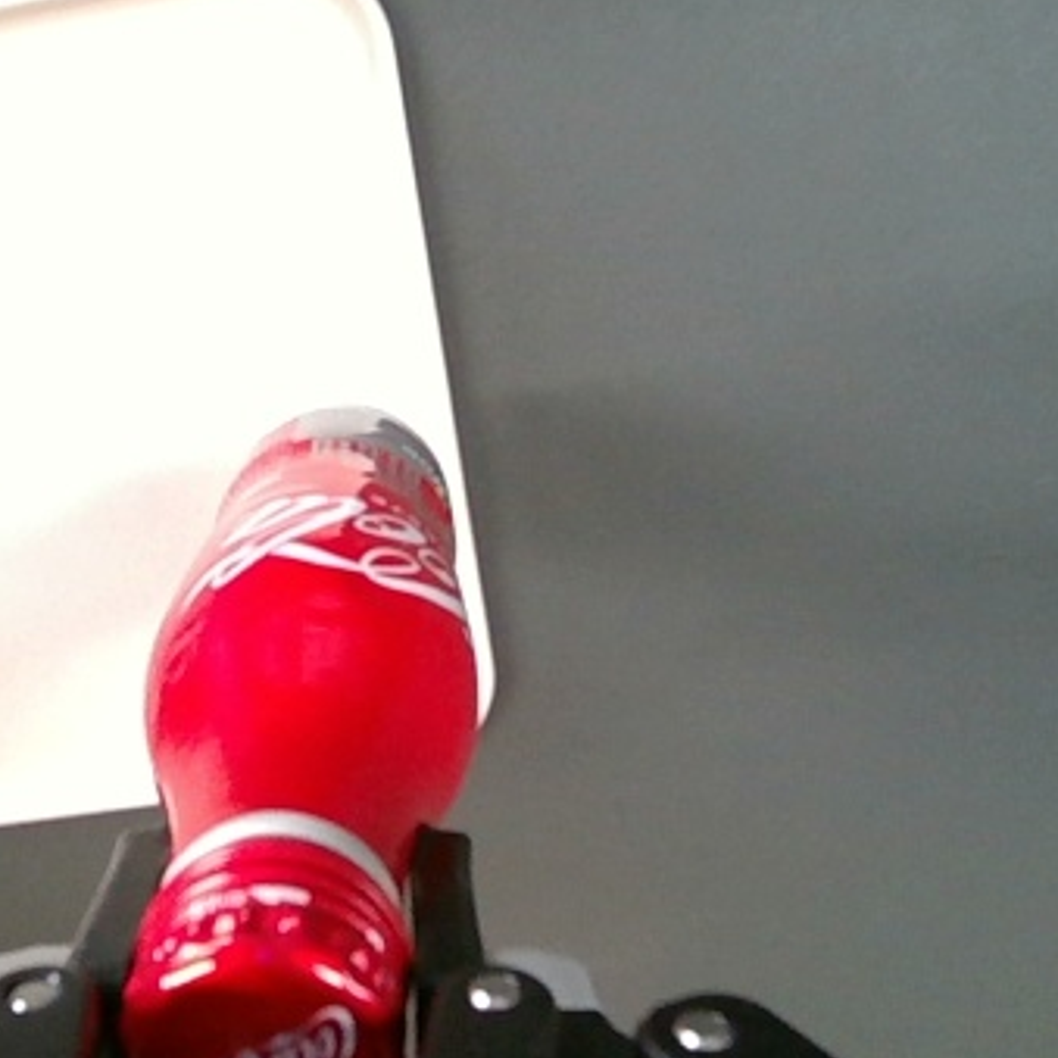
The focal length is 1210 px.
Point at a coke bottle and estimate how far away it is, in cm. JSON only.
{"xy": [313, 647], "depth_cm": 14.9}
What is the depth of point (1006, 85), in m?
0.333
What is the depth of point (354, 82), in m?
0.339
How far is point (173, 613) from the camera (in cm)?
17.0
